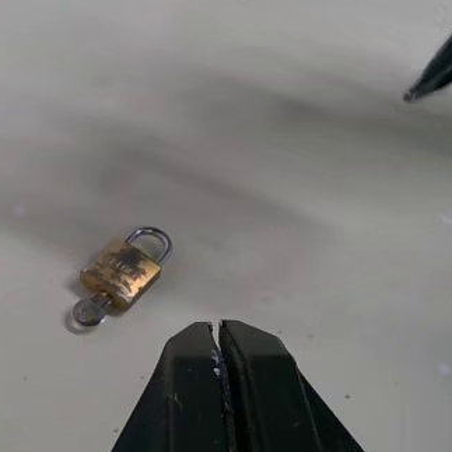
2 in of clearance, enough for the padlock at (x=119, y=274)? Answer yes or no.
yes
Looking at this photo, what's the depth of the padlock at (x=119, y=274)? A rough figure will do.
20 cm
